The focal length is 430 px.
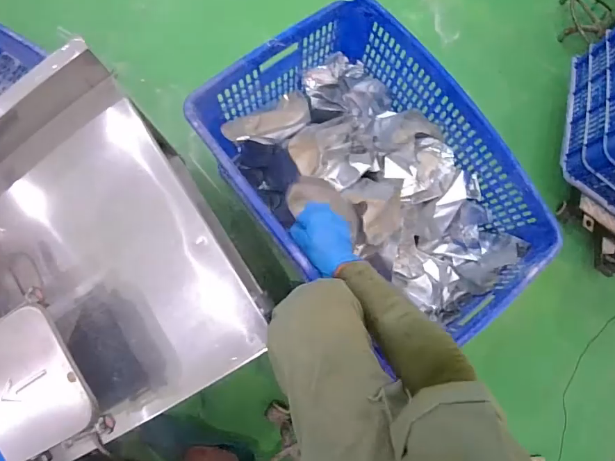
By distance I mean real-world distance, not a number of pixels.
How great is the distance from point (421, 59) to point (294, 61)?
0.244 m

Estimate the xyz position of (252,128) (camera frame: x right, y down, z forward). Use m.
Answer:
(-0.110, -0.217, 0.880)

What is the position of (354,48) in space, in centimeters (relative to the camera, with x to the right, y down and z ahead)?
(11.2, -39.2, 86.3)

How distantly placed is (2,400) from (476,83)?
4.280ft

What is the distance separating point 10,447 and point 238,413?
65.2 cm

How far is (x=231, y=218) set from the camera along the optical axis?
1028 mm

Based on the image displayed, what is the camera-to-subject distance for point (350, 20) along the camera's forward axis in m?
0.764

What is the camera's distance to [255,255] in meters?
1.034

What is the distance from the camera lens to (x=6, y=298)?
1.698ft

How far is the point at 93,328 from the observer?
530 millimetres

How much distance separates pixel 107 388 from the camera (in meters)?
0.505

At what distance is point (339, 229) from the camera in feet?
2.260

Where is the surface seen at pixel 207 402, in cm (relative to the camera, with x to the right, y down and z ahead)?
(-23.6, 41.5, 95.6)

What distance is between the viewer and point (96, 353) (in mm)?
518

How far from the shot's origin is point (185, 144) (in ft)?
3.405
